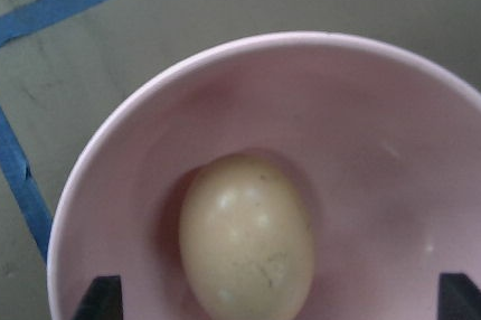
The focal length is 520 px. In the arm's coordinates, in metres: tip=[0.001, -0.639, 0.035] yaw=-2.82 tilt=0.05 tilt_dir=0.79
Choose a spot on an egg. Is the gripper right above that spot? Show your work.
Egg: pixel (245, 244)
Spot straight below the gripper: (276, 287)
Error right in the image ~ -0.010 m
Error up in the image ~ 0.014 m
Image right, in the arm's axes = (cos(yaw), sin(yaw)) = (cos(-2.82), sin(-2.82)) = (-0.949, -0.316)
Image up, in the arm's axes = (-sin(yaw), cos(yaw)) = (0.316, -0.949)
Move = error right * image right + error up * image up = -0.010 * (-0.949, -0.316) + 0.014 * (0.316, -0.949) = (0.014, -0.010) m
Target = tip + move = (0.001, -0.639) + (0.014, -0.010) = (0.015, -0.649) m
Distance to move = sqrt(0.014**2 + (-0.010)**2) = 0.017 m
Lined up (within 0.02 m)? 0.017 < 0.02, so yes
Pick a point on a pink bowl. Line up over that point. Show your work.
Pink bowl: pixel (413, 166)
Spot straight below the gripper: (276, 287)
Error right in the image ~ 0.043 m
Error up in the image ~ 0.036 m
Image right, in the arm's axes = (cos(yaw), sin(yaw)) = (cos(-2.82), sin(-2.82)) = (-0.949, -0.316)
Image up, in the arm's axes = (-sin(yaw), cos(yaw)) = (0.316, -0.949)
Move = error right * image right + error up * image up = 0.043 * (-0.949, -0.316) + 0.036 * (0.316, -0.949) = (-0.029, -0.048) m
Target = tip + move = (0.001, -0.639) + (-0.029, -0.048) = (-0.028, -0.687) m
Distance to move = sqrt((-0.029)**2 + (-0.048)**2) = 0.056 m
Lined up before moving (within 0.02 m)? 0.056 >= 0.02, so no
